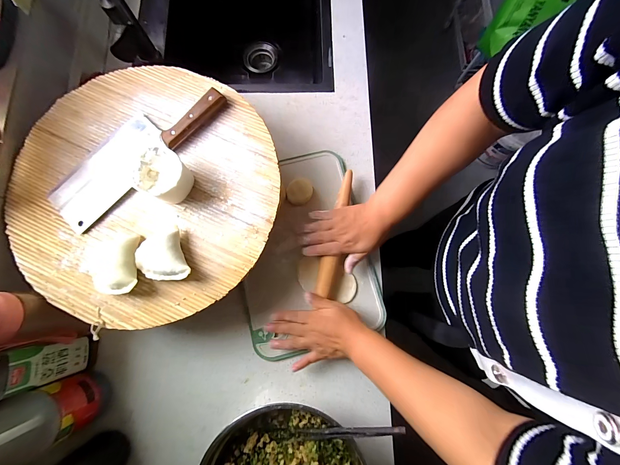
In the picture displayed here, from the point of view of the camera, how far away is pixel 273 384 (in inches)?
19.59

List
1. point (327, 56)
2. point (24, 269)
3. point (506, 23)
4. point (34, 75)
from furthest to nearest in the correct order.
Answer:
1. point (506, 23)
2. point (327, 56)
3. point (34, 75)
4. point (24, 269)

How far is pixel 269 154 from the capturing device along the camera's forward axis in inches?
17.53

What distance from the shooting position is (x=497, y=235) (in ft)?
0.846

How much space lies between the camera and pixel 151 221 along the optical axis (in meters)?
0.429

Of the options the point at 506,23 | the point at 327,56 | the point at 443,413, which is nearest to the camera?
the point at 443,413

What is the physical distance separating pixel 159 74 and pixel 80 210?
27.1 cm

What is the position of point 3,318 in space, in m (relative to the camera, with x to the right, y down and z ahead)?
(-0.403, 0.112, 0.352)

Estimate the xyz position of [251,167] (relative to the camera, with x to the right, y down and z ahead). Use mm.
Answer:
(-96, -107, 442)

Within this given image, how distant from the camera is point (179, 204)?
432 mm

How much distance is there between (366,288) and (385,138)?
1851 millimetres

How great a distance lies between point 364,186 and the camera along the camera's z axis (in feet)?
1.878

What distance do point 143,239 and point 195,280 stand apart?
0.106 metres

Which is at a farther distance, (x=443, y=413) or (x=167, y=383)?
(x=167, y=383)

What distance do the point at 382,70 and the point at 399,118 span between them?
46.3 centimetres

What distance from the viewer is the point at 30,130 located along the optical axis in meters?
0.454

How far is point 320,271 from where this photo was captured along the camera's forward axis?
0.499m

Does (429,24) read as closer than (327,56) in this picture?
No

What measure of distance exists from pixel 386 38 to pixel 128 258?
7.819 ft

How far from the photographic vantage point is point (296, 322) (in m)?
0.470

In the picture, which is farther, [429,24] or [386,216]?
[429,24]

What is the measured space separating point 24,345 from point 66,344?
5.8cm

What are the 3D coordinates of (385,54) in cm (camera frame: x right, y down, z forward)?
(58.9, -139.2, 211.1)
